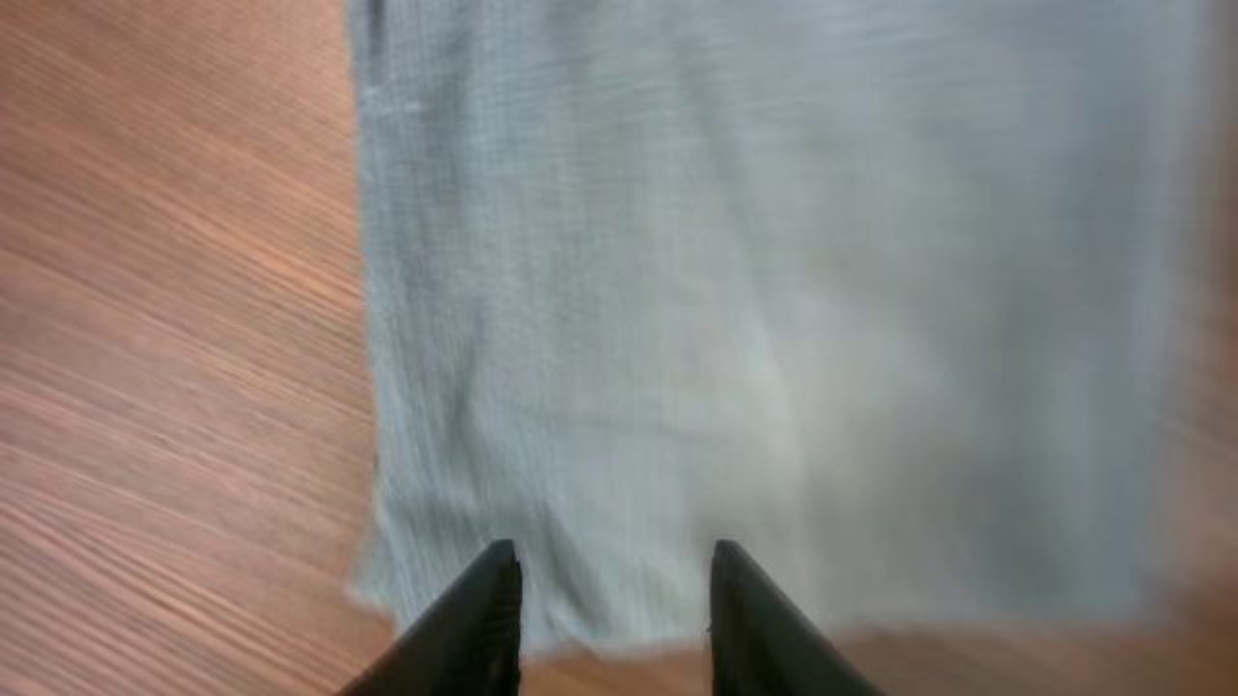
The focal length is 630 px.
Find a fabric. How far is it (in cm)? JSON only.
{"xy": [770, 232], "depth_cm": 20.6}
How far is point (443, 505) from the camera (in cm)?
22.9
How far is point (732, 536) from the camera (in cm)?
23.0
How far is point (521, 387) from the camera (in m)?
0.219
